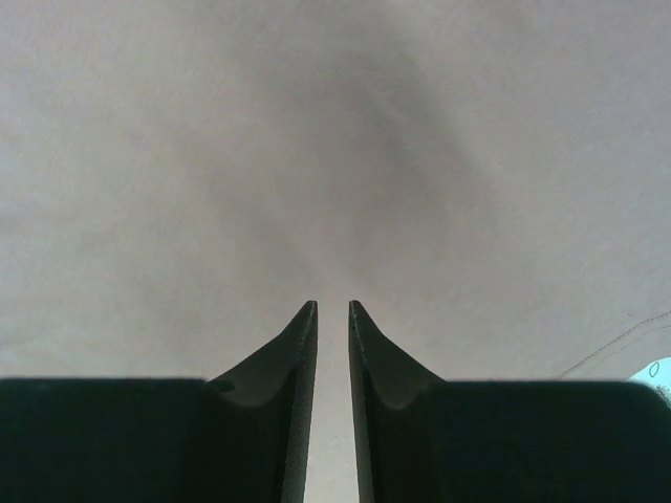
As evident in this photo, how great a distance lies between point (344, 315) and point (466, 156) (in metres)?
0.097

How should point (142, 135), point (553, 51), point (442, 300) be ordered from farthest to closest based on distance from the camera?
point (442, 300)
point (142, 135)
point (553, 51)

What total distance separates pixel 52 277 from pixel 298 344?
0.177 meters

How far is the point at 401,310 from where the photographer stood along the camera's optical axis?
209 millimetres

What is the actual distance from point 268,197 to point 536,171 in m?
0.118

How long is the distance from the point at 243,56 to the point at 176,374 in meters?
0.173

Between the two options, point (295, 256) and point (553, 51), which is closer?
point (553, 51)

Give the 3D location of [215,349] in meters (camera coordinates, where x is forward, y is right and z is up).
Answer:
(0.226, -0.066, -0.051)

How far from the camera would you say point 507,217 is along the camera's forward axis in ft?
0.611

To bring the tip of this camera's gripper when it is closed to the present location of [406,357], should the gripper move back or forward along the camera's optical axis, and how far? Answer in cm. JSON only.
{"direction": "back", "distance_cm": 5.8}

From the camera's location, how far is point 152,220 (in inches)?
7.70

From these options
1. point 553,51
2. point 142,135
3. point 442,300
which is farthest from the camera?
point 442,300

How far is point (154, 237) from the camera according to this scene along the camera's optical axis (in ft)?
0.653

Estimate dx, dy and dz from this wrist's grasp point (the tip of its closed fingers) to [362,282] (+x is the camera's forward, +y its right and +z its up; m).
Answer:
(0.055, 0.014, 0.006)

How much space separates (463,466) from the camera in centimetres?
3.0

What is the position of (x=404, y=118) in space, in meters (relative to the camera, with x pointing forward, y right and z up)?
(0.171, 0.028, 0.057)

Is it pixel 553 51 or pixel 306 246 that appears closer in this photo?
pixel 553 51

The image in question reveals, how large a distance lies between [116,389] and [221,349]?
0.201 m

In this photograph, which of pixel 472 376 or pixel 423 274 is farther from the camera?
pixel 472 376

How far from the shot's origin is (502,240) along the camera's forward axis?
7.52 inches

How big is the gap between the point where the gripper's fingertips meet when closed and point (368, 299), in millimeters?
61

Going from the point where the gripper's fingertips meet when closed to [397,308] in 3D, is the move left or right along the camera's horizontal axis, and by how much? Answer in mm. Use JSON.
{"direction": "right", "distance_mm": 33}

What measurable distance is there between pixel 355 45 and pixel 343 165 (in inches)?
1.86

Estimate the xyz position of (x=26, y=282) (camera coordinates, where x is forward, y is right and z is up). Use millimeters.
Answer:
(214, -162, -14)

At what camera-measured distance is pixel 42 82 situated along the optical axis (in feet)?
0.563

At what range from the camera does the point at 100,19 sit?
0.161 metres

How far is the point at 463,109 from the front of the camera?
168 millimetres
